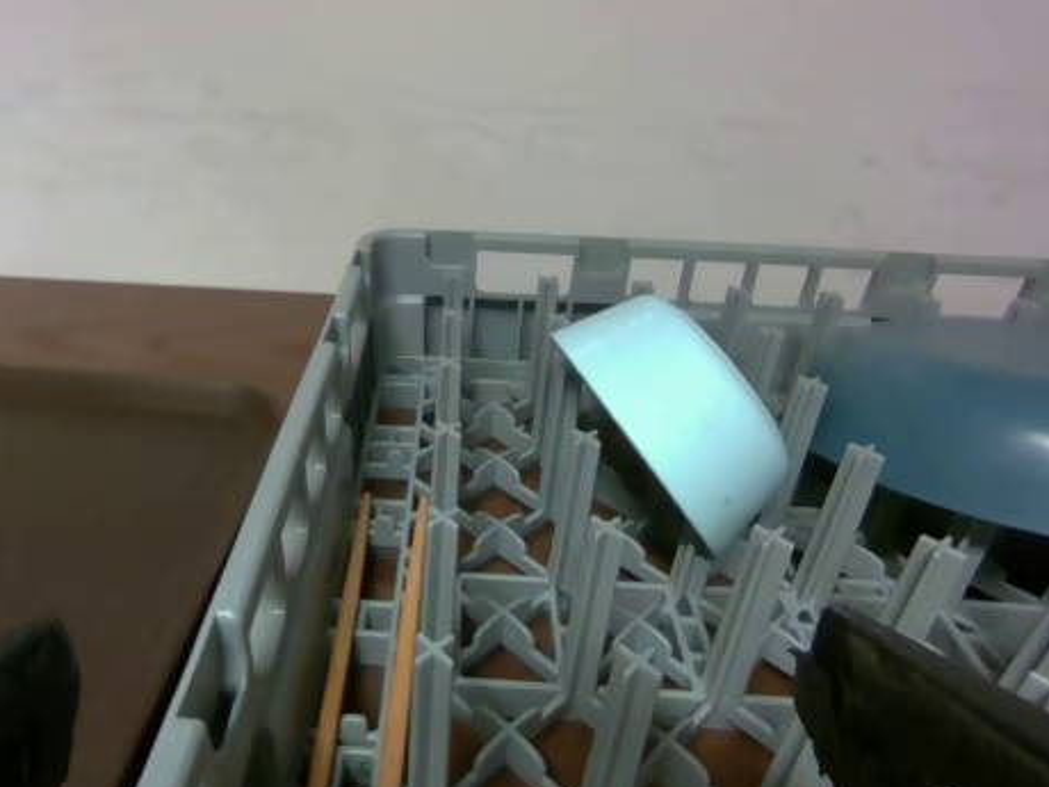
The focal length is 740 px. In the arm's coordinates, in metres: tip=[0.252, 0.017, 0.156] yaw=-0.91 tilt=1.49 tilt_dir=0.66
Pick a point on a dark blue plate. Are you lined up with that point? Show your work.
Dark blue plate: at (1004, 432)
Spot straight below the gripper: below the image
Offset right in the image ≈ 0.212 m
Offset up in the image ≈ 0.166 m
Image right, in the arm's axes = (cos(yaw), sin(yaw)) = (cos(-0.91), sin(-0.91)) = (0.614, -0.790)
Image up, in the arm's axes = (-sin(yaw), cos(yaw)) = (0.790, 0.614)
Move = offset right * image right + offset up * image up = 0.212 * (0.614, -0.790) + 0.166 * (0.790, 0.614) = (0.261, -0.066) m
Target = tip + move = (0.252, 0.017) + (0.261, -0.066) = (0.513, -0.049) m
Length of the move = sqrt(0.261^2 + (-0.066)^2) = 0.269 m
Lined up (within 0.02 m)? 0.269 >= 0.02, so no
